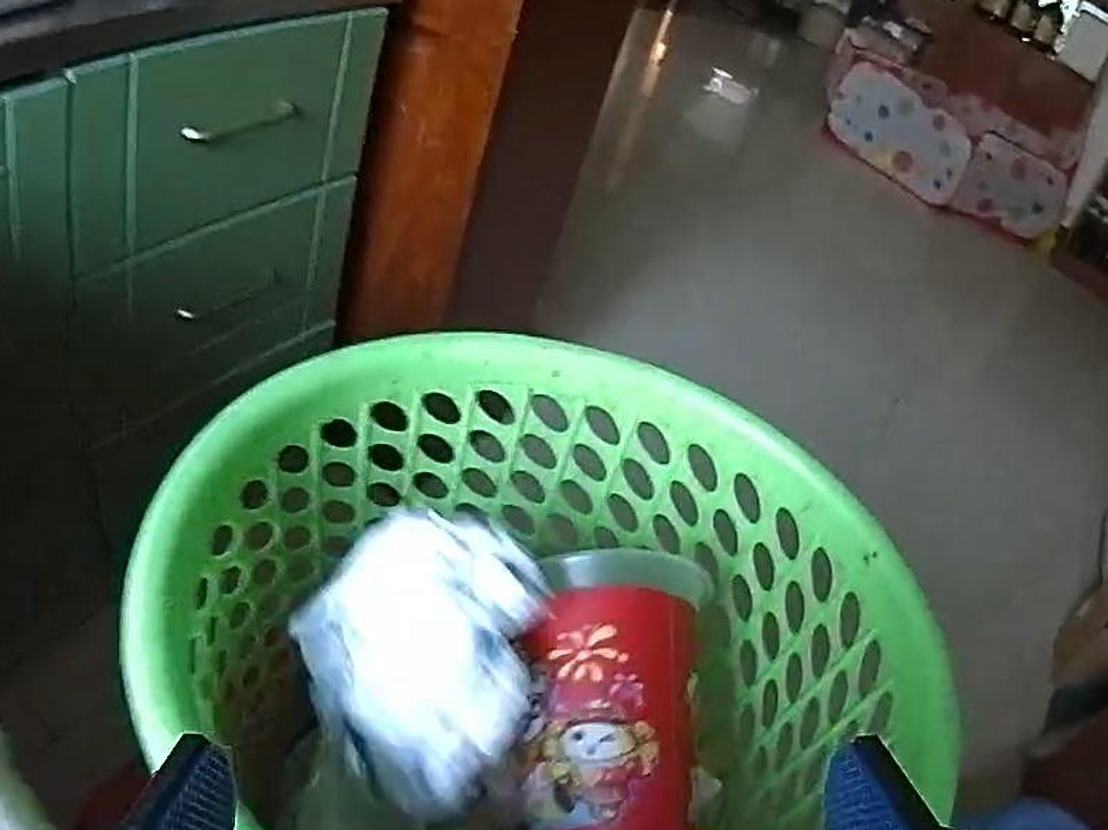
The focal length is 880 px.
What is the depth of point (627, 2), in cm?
95.1
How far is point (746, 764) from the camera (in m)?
0.36
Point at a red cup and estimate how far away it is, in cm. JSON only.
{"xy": [613, 645], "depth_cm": 29.4}
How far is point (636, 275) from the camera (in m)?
1.99
